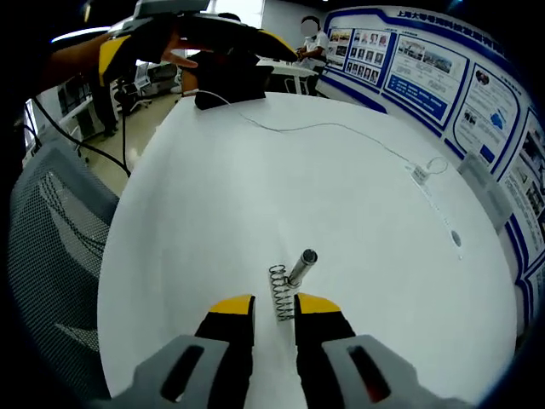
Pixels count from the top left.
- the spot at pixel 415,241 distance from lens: 21.1 centimetres.
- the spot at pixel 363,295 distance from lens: 15.8 centimetres.
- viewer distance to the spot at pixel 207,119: 36.7 centimetres.
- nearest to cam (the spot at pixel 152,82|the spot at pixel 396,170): The spot at pixel 396,170.
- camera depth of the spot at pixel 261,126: 36.0 centimetres.
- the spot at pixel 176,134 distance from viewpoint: 31.7 centimetres.
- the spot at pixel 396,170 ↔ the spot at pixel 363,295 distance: 30.7 centimetres.
